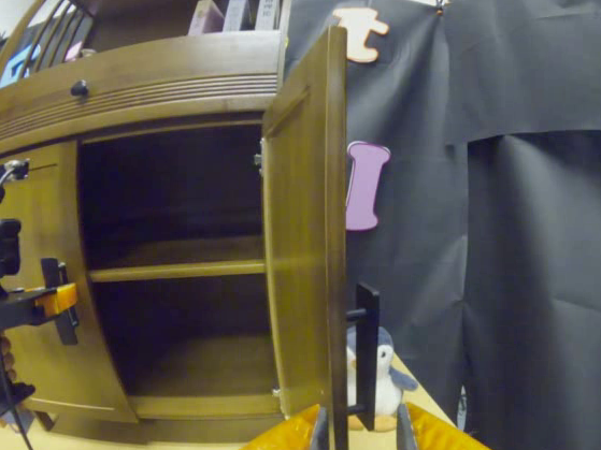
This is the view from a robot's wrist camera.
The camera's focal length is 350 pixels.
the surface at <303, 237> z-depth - 0.20 meters
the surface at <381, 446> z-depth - 0.47 meters
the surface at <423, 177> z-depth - 1.11 meters
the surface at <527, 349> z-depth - 0.64 meters
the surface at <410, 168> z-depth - 1.11 meters
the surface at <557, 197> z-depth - 0.58 meters
